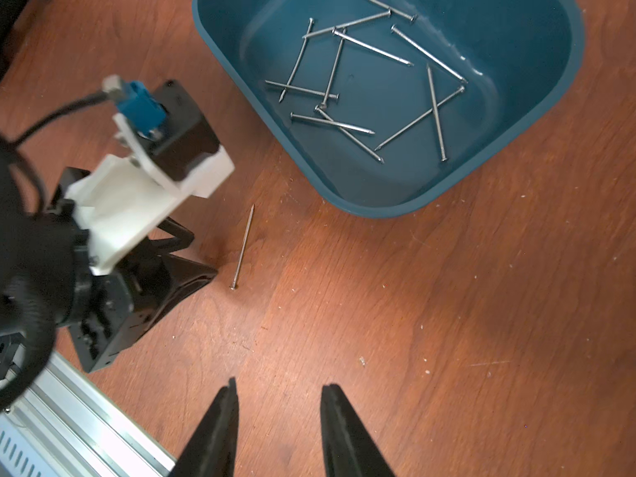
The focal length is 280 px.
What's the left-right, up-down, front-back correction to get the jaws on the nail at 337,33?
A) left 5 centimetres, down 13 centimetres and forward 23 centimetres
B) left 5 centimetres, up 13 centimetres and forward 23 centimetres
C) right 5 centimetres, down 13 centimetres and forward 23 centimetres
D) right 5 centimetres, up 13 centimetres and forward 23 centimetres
D) right 5 centimetres, up 13 centimetres and forward 23 centimetres
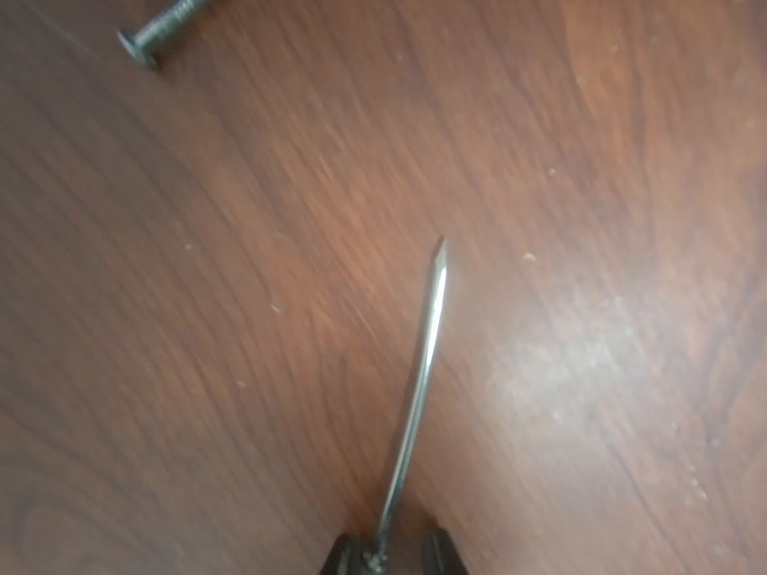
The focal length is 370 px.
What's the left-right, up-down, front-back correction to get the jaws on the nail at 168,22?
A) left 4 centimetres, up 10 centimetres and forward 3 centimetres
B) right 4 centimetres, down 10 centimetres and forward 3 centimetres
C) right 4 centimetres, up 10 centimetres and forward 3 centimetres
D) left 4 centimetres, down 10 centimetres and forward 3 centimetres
A) left 4 centimetres, up 10 centimetres and forward 3 centimetres
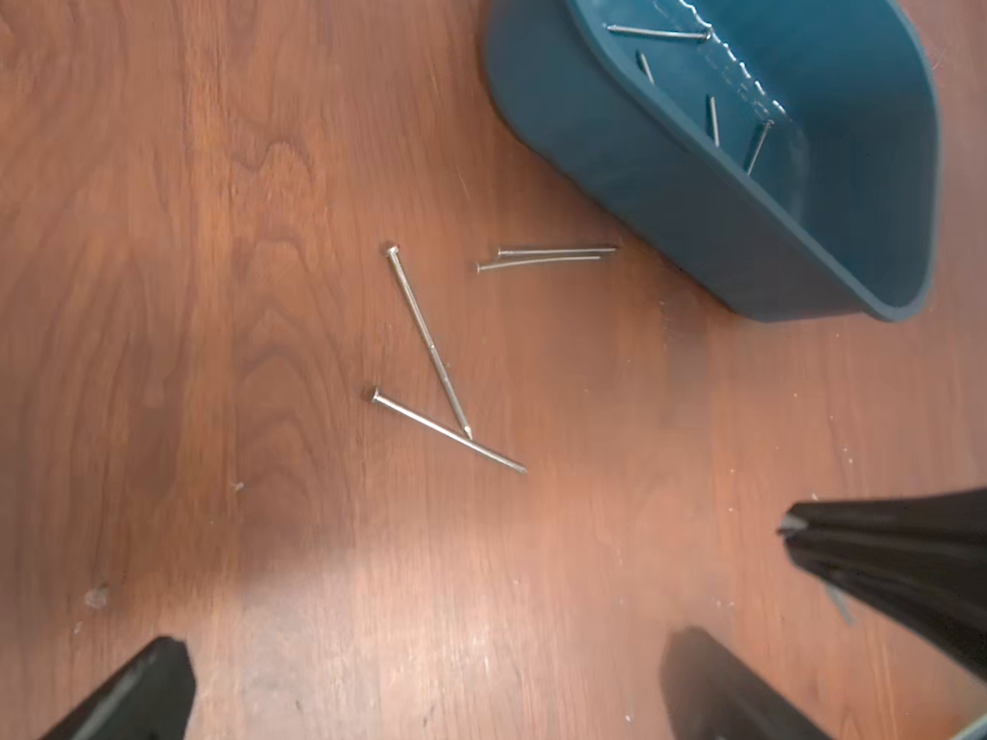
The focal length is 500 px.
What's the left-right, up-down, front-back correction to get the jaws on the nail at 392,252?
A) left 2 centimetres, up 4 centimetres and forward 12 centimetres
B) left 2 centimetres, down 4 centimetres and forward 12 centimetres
A) left 2 centimetres, up 4 centimetres and forward 12 centimetres
